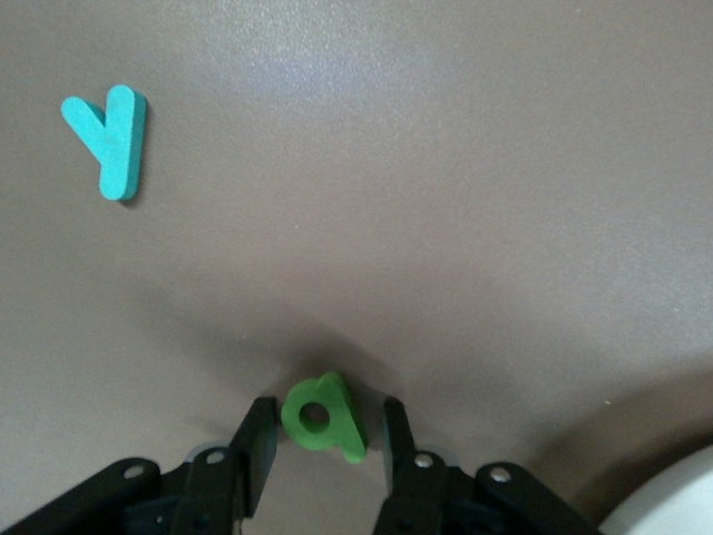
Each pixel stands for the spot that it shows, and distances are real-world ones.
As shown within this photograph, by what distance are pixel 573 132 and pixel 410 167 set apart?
53mm

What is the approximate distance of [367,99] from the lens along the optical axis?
137mm

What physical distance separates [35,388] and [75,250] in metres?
0.055

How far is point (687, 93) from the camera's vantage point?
135 millimetres

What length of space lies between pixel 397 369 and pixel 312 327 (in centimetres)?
3.3

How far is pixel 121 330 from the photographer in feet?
0.497

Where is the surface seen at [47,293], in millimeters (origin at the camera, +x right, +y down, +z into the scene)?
(-109, 9, 150)

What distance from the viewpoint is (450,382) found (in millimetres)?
153

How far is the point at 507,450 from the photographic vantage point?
0.512 feet

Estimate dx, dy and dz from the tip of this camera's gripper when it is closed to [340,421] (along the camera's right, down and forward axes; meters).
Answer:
(0.004, -0.008, -0.017)

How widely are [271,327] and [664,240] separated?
13.6 cm

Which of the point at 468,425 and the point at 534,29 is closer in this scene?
the point at 534,29

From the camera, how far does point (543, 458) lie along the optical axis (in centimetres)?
15.6

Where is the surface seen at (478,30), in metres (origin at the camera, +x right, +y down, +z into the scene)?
(0.037, -0.074, 0.133)

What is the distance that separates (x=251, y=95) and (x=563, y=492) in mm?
177

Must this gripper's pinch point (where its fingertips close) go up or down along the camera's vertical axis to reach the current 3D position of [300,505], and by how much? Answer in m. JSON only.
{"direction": "down", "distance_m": 0.030}

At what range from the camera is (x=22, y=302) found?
0.150m

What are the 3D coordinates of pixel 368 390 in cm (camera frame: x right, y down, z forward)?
(0.3, 4.3, 15.4)

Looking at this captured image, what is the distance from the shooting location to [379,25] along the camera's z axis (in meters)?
0.133

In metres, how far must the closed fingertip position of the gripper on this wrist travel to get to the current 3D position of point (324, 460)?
0.012

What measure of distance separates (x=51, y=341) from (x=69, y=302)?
0.017 metres

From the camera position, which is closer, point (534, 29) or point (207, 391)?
point (534, 29)

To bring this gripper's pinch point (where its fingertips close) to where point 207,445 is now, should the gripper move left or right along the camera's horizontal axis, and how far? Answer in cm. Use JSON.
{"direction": "left", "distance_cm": 4.5}

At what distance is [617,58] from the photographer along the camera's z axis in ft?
0.439
